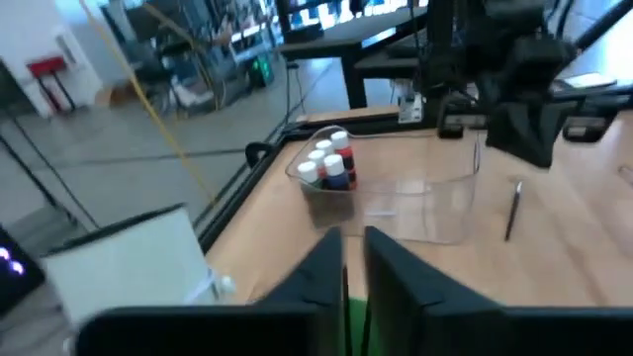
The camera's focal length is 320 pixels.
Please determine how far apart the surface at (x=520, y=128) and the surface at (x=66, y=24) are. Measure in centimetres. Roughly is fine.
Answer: 645
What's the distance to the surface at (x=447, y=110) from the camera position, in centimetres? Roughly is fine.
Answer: 39
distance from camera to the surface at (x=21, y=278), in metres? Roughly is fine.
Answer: 1.83
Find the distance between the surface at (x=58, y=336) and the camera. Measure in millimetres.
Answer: 1455
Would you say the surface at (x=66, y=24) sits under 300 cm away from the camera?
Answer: no
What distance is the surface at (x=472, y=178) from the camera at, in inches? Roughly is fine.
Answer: 14
